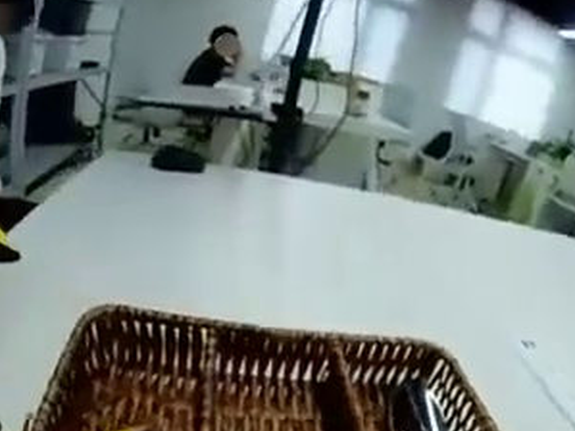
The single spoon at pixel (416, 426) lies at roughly 22 cm from the camera.
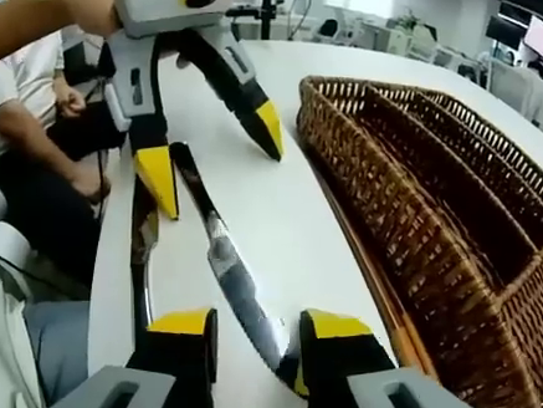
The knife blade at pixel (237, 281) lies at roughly 15 cm from the camera.
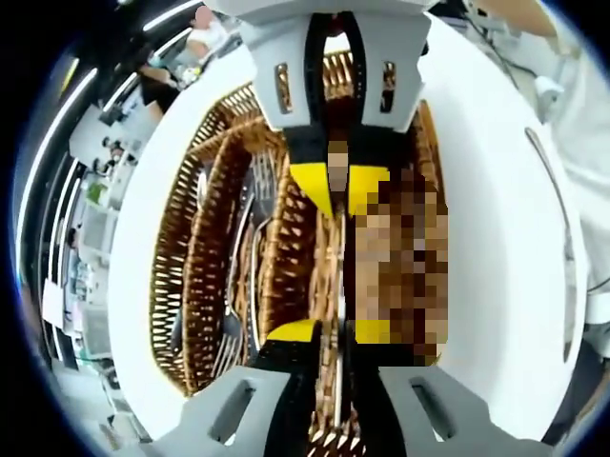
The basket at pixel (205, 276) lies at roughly 15 cm from the camera.
